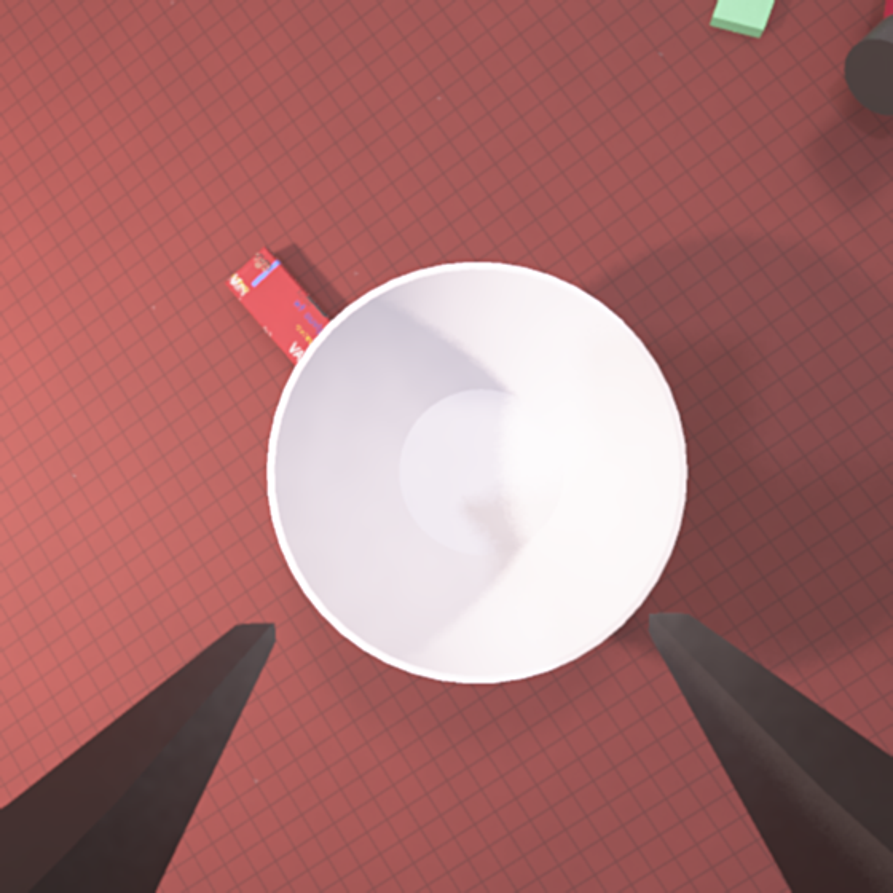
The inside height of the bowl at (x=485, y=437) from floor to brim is 2.1 inches.
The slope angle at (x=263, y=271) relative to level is 0 degrees.
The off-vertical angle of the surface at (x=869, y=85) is 0 degrees.
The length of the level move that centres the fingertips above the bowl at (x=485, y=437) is 1.2 inches.
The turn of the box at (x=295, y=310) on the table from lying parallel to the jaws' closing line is 50 degrees.
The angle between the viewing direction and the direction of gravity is 8 degrees.
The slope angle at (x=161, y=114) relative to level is 0 degrees.
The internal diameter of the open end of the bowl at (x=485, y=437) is 5.3 inches.
